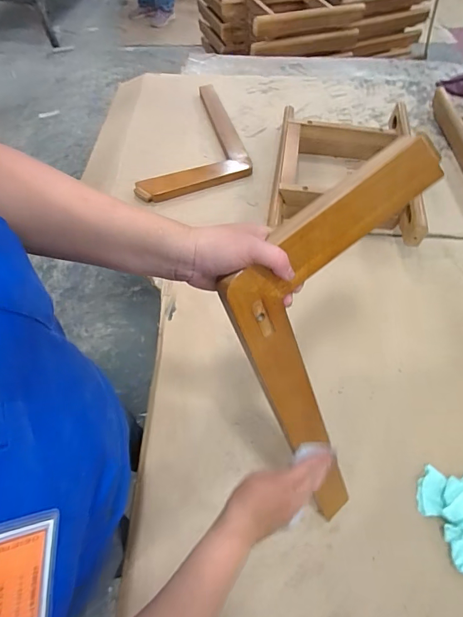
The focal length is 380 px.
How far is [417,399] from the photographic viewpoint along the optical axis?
0.673 metres

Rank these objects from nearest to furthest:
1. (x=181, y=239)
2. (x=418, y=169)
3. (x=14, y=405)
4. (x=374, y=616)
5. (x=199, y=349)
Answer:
(x=14, y=405), (x=181, y=239), (x=418, y=169), (x=374, y=616), (x=199, y=349)

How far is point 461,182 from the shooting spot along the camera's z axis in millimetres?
985

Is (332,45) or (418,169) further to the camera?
(332,45)

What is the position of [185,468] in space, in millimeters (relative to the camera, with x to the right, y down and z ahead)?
(-72, 263, 648)

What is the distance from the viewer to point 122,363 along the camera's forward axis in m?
1.484

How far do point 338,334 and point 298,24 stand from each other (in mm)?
1344

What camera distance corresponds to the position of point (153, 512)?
61.8 centimetres

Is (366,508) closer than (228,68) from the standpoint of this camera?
Yes

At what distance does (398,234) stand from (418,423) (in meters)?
0.450

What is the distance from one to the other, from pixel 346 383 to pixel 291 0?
1.724 m

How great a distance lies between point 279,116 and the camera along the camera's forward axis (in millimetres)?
1159

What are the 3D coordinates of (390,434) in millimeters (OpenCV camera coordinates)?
(278, 219, 647)

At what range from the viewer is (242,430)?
66.8cm

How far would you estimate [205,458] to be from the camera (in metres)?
0.651

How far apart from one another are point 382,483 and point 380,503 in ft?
0.094

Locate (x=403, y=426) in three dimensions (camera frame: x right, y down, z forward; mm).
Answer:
(305, 207, 652)

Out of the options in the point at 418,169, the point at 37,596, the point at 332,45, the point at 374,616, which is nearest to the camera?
the point at 37,596

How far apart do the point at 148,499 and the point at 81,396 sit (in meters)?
0.379

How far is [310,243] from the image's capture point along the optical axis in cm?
37.8

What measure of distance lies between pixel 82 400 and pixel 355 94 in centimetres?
129.6

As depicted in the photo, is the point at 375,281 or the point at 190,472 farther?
the point at 375,281

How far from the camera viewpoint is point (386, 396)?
0.679 m
